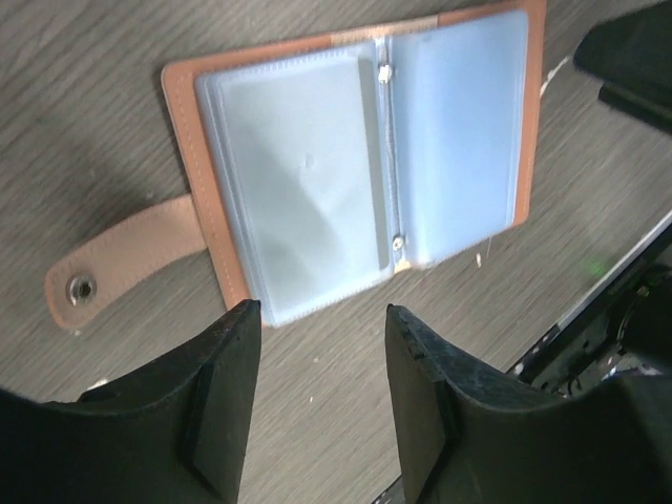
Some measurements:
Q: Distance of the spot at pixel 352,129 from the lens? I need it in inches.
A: Around 6.4 in.
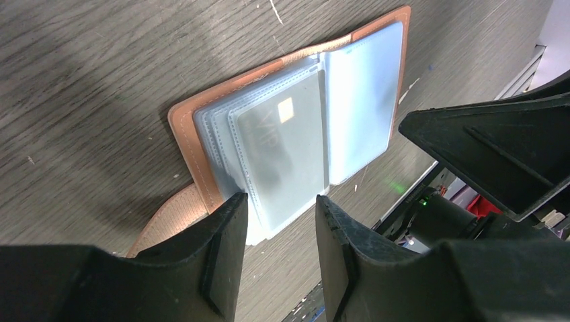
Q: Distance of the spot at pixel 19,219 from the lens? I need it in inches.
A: Around 3.9 in.
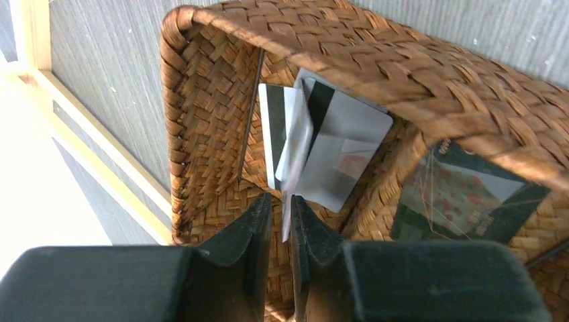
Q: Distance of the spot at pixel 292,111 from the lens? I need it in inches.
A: Around 7.3 in.
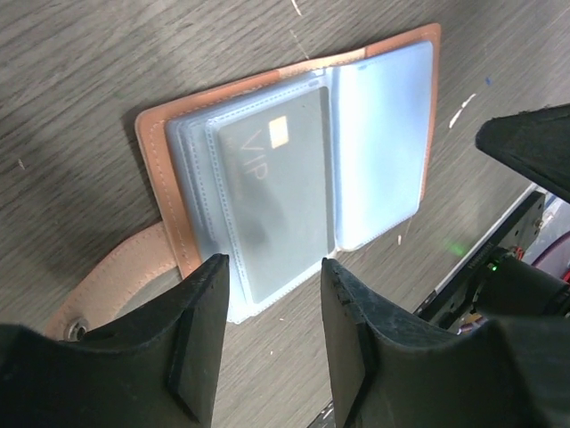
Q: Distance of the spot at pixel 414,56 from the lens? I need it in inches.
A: Around 7.0 in.
